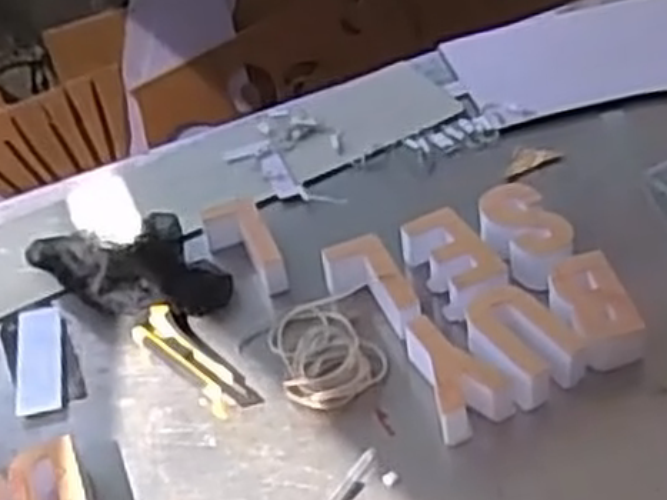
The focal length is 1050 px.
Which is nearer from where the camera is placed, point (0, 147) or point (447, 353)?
point (447, 353)

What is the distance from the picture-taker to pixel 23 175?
2.033 metres

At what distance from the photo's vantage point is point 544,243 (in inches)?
40.72

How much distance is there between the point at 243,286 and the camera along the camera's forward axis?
1110mm

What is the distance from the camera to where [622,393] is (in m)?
0.939

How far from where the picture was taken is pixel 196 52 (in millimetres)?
2063

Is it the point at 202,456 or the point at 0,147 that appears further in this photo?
the point at 0,147

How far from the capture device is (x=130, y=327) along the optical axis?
105.5cm

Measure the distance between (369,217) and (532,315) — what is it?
0.287 meters

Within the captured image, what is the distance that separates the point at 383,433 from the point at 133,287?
321mm

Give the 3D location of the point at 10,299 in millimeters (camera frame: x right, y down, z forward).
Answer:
(-331, 54, 1147)

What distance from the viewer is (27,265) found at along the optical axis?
117.7 centimetres

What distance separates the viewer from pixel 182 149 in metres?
1.291

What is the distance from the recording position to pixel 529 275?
40.67 inches

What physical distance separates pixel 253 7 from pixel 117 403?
49.10 inches

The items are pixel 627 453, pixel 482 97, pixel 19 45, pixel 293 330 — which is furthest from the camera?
pixel 19 45

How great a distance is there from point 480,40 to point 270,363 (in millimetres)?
627

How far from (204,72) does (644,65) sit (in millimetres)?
1025

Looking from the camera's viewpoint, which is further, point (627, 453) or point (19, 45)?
point (19, 45)

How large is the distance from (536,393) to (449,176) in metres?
0.379

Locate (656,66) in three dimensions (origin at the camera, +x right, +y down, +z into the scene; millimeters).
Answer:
(397, -227, 1273)

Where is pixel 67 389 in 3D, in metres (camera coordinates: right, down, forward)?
(-0.244, 0.131, 1.013)

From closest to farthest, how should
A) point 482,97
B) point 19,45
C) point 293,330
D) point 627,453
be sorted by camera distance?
point 627,453 < point 293,330 < point 482,97 < point 19,45
